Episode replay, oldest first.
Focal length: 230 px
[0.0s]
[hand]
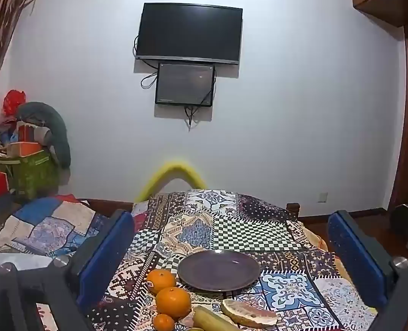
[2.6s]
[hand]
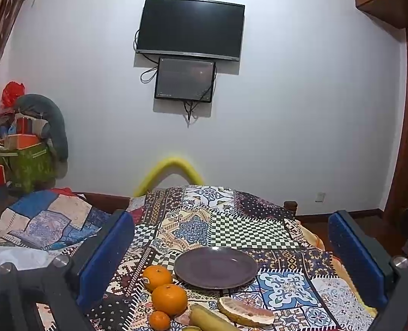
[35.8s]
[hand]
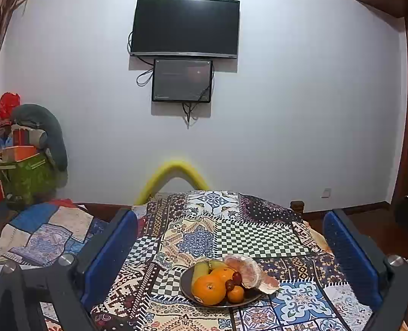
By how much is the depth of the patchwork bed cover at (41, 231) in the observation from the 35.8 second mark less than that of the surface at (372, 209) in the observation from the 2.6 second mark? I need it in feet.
3.8 feet.

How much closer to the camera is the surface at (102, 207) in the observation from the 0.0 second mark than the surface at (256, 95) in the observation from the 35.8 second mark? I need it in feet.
1.5 feet.

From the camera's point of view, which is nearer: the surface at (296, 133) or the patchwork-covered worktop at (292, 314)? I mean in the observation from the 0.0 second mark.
The patchwork-covered worktop at (292, 314).

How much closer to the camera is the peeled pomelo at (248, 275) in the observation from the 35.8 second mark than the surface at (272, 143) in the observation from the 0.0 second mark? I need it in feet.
4.2 feet.

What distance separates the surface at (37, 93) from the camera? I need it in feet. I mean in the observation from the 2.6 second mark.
About 4.9 feet.

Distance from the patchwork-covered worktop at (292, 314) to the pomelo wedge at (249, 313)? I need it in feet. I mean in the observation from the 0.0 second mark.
About 0.3 feet.

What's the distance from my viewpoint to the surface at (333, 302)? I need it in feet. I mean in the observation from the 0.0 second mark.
About 1.3 feet.

